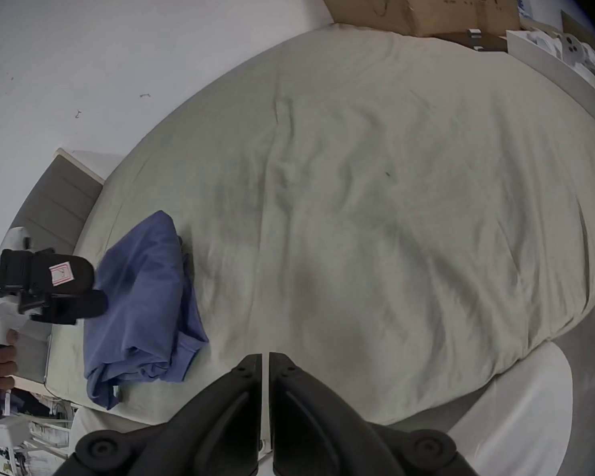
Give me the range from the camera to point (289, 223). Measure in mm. roughly 224 mm
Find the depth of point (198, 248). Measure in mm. roughly 262 mm
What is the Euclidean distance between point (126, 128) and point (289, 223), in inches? roughly 47.9 in
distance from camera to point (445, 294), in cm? roughly 13.9 cm
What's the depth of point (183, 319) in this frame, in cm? roughly 20.9 cm
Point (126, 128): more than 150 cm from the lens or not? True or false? false
